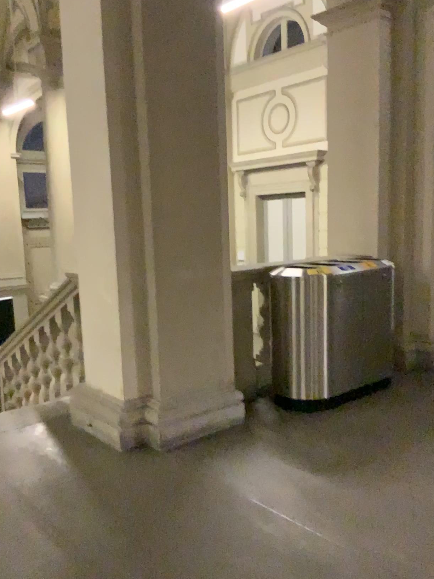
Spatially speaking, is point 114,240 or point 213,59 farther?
point 213,59

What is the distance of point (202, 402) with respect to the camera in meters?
3.69

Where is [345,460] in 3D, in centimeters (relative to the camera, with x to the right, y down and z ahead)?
(74, 98, 324)

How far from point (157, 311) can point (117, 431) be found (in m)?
0.78

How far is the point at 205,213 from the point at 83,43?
125cm

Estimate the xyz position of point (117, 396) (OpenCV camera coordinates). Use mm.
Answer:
(-634, 683, 3596)

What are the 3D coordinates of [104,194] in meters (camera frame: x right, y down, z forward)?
(-0.68, -0.57, 3.43)

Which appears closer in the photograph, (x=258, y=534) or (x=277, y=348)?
(x=258, y=534)

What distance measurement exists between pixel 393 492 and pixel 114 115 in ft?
8.47

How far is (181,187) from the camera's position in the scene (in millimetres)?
3504

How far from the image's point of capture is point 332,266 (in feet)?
13.2

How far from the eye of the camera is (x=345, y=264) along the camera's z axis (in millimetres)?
4148

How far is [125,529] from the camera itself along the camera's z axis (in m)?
2.56

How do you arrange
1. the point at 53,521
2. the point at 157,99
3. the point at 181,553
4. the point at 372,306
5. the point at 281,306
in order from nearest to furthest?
the point at 181,553
the point at 53,521
the point at 157,99
the point at 281,306
the point at 372,306

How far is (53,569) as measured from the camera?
7.47ft

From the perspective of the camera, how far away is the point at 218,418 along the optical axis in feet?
12.2

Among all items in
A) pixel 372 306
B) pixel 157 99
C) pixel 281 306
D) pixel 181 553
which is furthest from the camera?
pixel 372 306

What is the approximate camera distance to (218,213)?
3.76m

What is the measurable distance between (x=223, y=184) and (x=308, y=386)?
1513mm

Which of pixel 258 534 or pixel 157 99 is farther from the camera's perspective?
pixel 157 99

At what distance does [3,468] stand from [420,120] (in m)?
4.22

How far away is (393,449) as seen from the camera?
3372mm

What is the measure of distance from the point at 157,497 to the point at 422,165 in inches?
143
